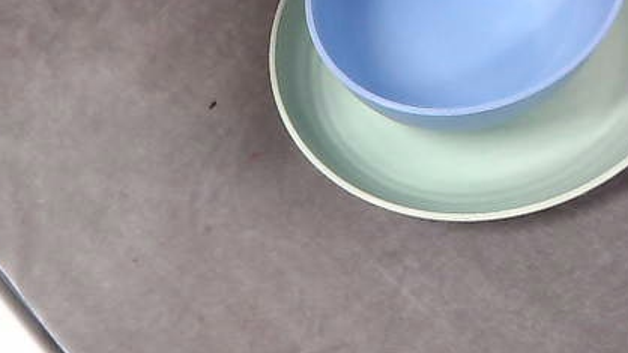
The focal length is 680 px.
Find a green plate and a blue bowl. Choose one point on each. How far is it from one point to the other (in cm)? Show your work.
Green plate: pixel (526, 165), depth ≈ 31.9 cm
Blue bowl: pixel (455, 8), depth ≈ 35.1 cm
Gap across the image ≈ 8.9 cm
Depth gap = 35.1 - 31.9 = 3.2 cm
Straight-line distance = sqrt(gap across the image^2 + depth gap^2) = sqrt(8.9^2 + 3.2^2) = 9.5 cm
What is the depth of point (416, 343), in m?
0.31
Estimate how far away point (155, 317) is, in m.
0.35
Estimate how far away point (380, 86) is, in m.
0.34
